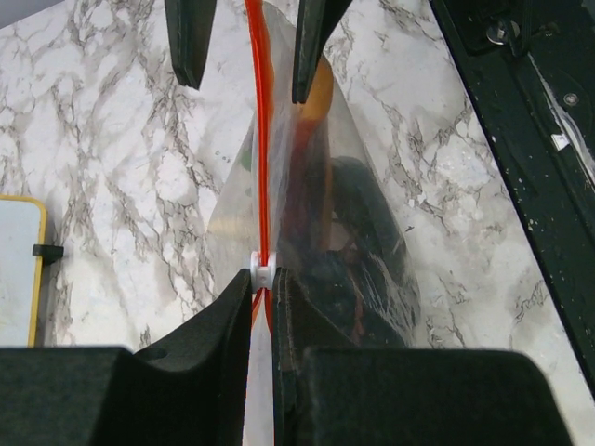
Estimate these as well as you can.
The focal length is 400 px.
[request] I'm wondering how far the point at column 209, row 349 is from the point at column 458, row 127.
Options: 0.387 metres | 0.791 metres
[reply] 0.387 metres
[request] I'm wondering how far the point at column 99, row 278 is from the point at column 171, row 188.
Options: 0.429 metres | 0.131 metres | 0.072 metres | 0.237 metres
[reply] 0.131 metres
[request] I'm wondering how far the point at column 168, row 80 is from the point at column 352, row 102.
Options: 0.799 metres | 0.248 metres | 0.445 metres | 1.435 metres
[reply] 0.248 metres
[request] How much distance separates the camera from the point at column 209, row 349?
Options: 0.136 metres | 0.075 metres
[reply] 0.075 metres
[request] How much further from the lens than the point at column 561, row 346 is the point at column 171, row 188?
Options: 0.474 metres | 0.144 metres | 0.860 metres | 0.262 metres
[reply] 0.144 metres
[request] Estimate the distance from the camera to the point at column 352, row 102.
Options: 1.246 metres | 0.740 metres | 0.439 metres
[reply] 0.439 metres
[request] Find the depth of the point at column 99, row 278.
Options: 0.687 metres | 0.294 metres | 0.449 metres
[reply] 0.449 metres
